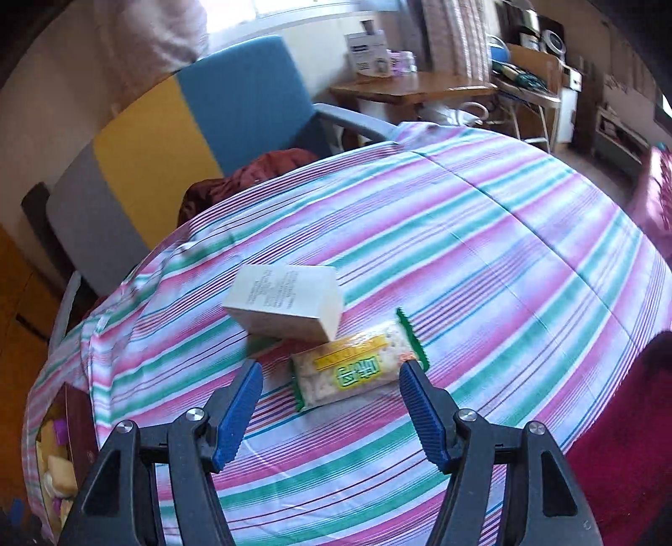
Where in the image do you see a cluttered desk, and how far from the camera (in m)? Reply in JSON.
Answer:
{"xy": [412, 88], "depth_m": 0.613}

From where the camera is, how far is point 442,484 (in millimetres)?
134

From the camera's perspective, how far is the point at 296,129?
2.399ft

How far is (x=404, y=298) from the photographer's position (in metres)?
0.236

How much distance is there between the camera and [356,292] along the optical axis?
0.834 feet

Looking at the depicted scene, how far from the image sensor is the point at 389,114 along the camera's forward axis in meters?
1.100

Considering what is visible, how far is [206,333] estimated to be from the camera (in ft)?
0.890

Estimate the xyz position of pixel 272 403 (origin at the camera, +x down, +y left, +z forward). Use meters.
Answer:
(0.096, 0.051, 0.207)

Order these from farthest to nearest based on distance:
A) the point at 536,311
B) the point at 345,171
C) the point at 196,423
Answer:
the point at 345,171 → the point at 536,311 → the point at 196,423

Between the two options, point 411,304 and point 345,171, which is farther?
point 345,171

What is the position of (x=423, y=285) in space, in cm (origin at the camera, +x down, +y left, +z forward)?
(-0.8, -9.0, 23.8)

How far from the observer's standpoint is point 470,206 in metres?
0.284

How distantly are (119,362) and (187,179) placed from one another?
0.662 metres

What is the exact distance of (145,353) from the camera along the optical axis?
0.274 meters

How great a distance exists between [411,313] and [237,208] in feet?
0.994

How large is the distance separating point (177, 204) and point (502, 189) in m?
0.901

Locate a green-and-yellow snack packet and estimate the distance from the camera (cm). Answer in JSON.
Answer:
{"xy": [357, 370], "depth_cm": 18.7}

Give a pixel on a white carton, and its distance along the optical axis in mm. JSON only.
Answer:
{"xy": [286, 307], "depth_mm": 201}

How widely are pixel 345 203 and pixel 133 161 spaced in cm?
78.2

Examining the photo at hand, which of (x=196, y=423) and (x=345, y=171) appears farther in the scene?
(x=345, y=171)

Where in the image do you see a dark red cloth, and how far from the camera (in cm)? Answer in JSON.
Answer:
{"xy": [252, 172], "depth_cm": 48.2}
